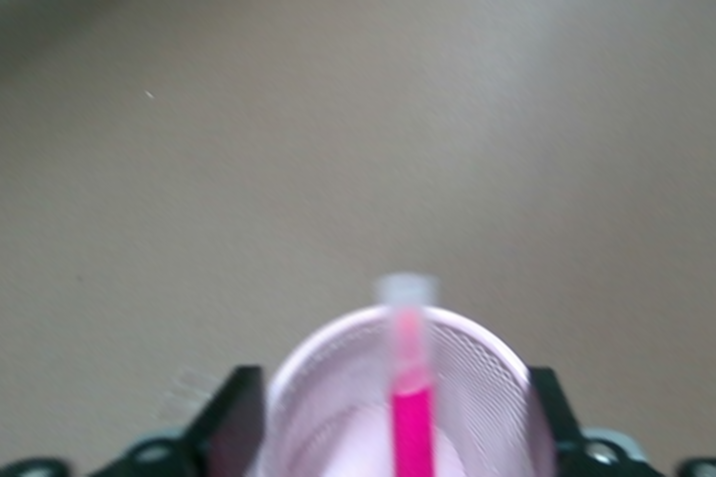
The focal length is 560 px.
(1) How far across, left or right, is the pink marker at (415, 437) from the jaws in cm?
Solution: right: 0.6 centimeters
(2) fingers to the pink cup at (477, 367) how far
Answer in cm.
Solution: 4.0 centimeters
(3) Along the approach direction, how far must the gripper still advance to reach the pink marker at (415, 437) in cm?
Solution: 0.5 centimeters
